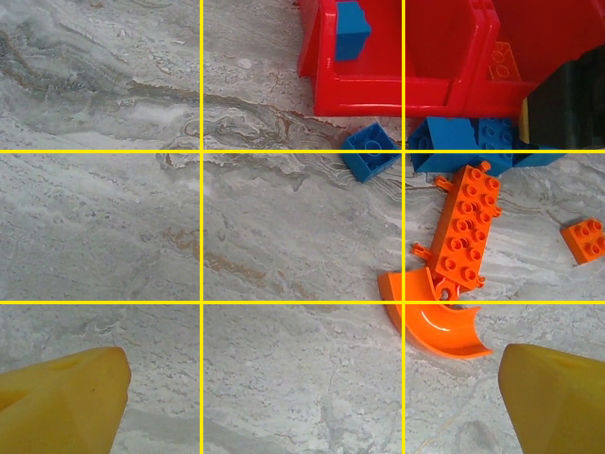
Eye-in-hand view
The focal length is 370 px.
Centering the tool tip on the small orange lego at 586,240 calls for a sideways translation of 229mm to the right.
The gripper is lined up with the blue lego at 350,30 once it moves 30mm to the right and 87mm up.
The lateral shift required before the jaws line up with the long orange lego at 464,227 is 112mm to the right.
